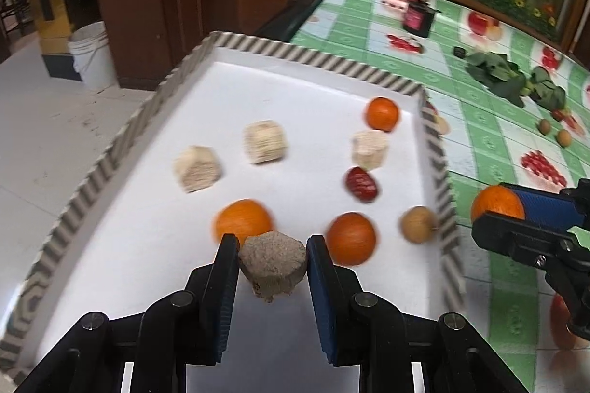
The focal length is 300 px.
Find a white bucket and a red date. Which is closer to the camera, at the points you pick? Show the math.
White bucket: at (94, 54), depth: about 139.7 cm
Red date: at (362, 184), depth: about 19.8 cm
Depths: 19.8 < 139.7
Closer: red date
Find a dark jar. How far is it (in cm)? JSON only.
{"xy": [417, 16], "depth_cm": 43.0}
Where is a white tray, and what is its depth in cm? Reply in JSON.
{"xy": [304, 86], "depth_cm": 28.9}
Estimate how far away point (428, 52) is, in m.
0.408
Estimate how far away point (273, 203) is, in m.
0.198
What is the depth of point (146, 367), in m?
0.052
